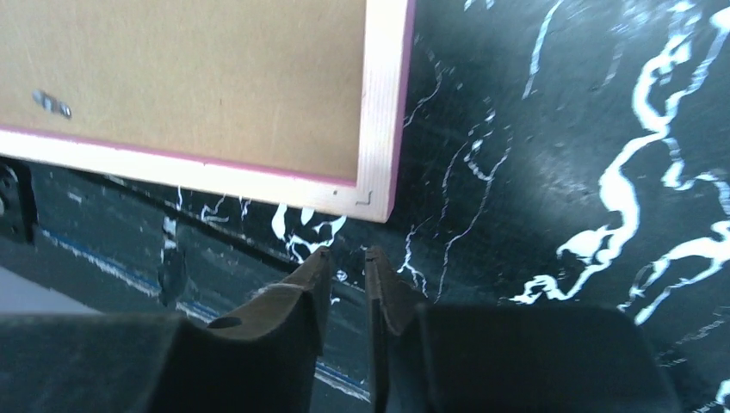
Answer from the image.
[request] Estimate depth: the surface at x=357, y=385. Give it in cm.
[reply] 25.2
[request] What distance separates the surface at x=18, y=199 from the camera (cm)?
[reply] 26.5
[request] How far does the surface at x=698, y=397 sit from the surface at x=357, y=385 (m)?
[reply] 0.187
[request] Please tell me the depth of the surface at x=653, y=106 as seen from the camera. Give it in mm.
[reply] 144
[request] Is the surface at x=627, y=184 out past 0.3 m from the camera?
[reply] No
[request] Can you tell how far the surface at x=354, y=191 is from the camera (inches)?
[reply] 6.8
